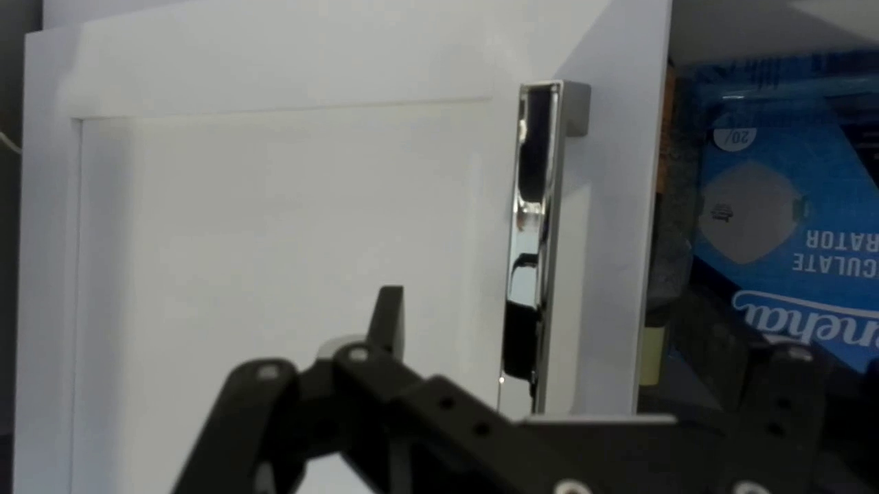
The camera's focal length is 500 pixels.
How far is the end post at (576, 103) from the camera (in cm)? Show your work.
Actual span ≈ 1.7 cm
Endpoints: (576, 81), (576, 136)
Apparent span = 136 - 81 = 55 px
Depth = focal length · actual span / apparent span = 500 · 1.7 / 55 = 15.5 cm
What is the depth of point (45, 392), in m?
0.329
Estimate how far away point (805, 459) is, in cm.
7.6
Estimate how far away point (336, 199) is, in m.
0.224
